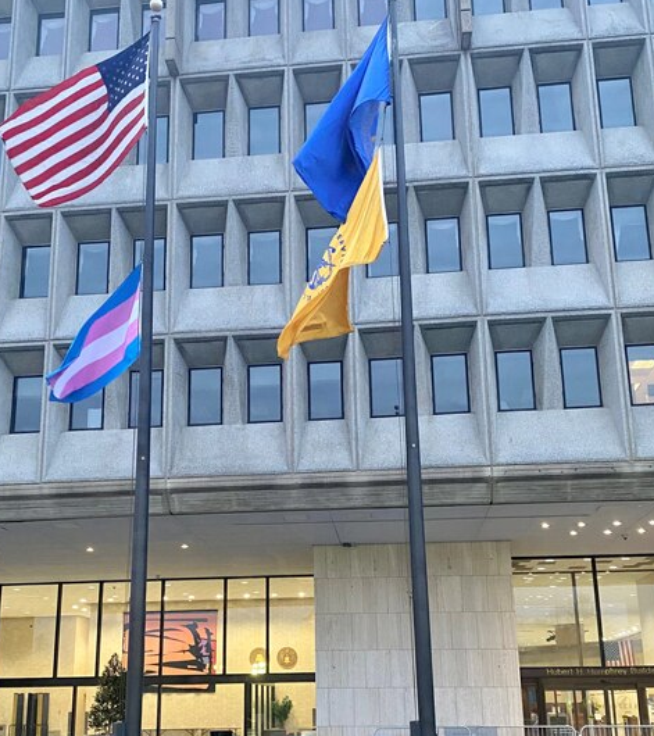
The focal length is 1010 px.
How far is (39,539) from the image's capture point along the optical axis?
26.7m

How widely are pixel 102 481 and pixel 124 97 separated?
31.6 ft

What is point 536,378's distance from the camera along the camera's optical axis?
23891 millimetres

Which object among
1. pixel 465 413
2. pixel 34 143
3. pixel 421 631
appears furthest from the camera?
pixel 465 413

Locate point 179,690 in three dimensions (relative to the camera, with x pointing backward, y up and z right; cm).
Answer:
(-3248, -1048, -478)

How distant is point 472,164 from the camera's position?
24616 mm

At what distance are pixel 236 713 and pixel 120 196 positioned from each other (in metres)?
17.0

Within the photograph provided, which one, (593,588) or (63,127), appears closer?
(63,127)

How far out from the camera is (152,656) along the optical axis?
32.9m

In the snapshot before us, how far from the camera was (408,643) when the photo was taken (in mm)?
26957

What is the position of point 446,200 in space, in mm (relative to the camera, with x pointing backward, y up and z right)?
(-25076, 4144, 2954)

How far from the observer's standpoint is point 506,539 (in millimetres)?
27500

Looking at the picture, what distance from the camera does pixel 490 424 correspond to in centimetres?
2278

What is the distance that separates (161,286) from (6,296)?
397 centimetres

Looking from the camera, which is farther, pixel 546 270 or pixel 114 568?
pixel 114 568

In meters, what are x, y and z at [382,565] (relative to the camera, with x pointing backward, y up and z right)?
(-27.64, -5.43, 1.52)

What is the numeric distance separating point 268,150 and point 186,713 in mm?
18077

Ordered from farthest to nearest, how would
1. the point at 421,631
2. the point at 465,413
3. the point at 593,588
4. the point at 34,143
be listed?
the point at 593,588, the point at 465,413, the point at 34,143, the point at 421,631

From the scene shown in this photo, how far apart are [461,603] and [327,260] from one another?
586 inches

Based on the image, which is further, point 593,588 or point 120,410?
point 593,588

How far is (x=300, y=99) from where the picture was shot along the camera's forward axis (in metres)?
26.1

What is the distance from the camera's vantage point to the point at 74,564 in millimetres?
31125

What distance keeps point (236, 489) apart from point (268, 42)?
11895 mm
